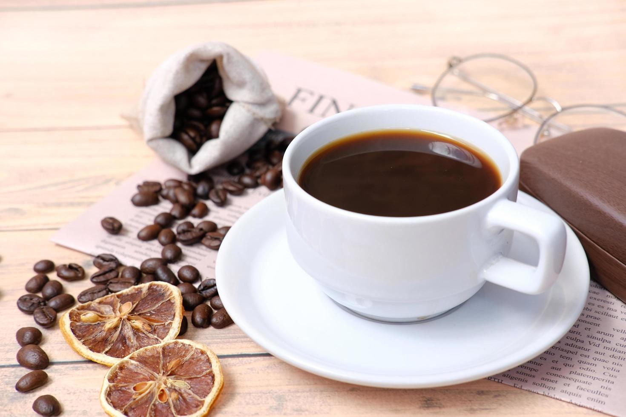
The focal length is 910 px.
What's the 3D distance the black coffee at (399, 173) to the dried citrus slice at (124, 321)?
A: 30 cm
B: 13 cm
C: 19 cm
D: 45 cm
B
Compare the depth of the burlap sack and pixel (117, 343). Which is farther?
A: pixel (117, 343)
B: the burlap sack
B
what depth is the white coffee cup at
A: 32 cm
B: 55 cm
C: 18 cm
A
Which object, the cup handle or the dried citrus slice at (124, 321), has more distance to the camera?
A: the dried citrus slice
B: the cup handle
A
What's the range from the camera to the black coffee?
A: 55 cm
B: 36 cm
B
quick check: the white saucer or pixel (138, 276) closer to cam?
A: pixel (138, 276)
B: the white saucer
B
